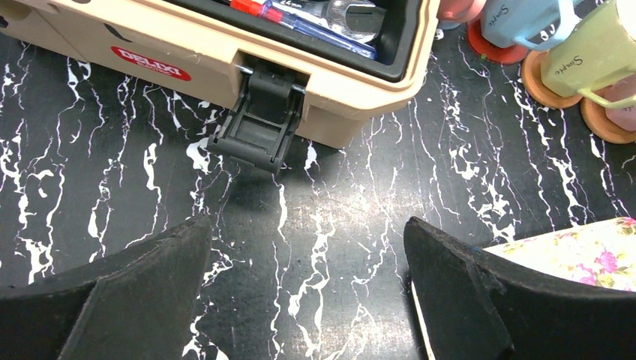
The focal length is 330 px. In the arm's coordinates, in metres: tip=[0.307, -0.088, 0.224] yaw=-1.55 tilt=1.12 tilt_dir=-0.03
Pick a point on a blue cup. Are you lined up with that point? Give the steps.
Blue cup: pixel (515, 19)
Where the gripper would land if lowered straight down: (287, 244)
Offset right in the picture ≈ 0.253 m
Offset up in the picture ≈ 0.253 m
Picture right, in the arm's axes = (cos(yaw), sin(yaw)) = (cos(-1.55), sin(-1.55)) = (0.021, -1.000)
Picture up, in the arm's axes = (-sin(yaw), cos(yaw)) = (1.000, 0.021)
Move = offset right * picture right + offset up * picture up = 0.253 * (0.021, -1.000) + 0.253 * (1.000, 0.021) = (0.258, -0.248) m
New position = tip + move = (0.307, -0.088) + (0.258, -0.248) = (0.565, -0.336) m
Distance to move = sqrt(0.258^2 + (-0.248)^2) = 0.358 m
Lined up (within 0.02 m)? 0.358 >= 0.02, so no
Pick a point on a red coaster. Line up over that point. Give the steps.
Red coaster: pixel (506, 56)
Where the gripper would land if lowered straight down: (287, 244)
Offset right in the picture ≈ 0.285 m
Offset up in the picture ≈ 0.247 m
Picture right, in the arm's axes = (cos(yaw), sin(yaw)) = (cos(-1.55), sin(-1.55)) = (0.021, -1.000)
Picture up, in the arm's axes = (-sin(yaw), cos(yaw)) = (1.000, 0.021)
Move = offset right * picture right + offset up * picture up = 0.285 * (0.021, -1.000) + 0.247 * (1.000, 0.021) = (0.253, -0.280) m
New position = tip + move = (0.307, -0.088) + (0.253, -0.280) = (0.560, -0.368) m
Distance to move = sqrt(0.253^2 + (-0.280)^2) = 0.377 m
Lined up before moving (within 0.02 m)? 0.377 >= 0.02, so no
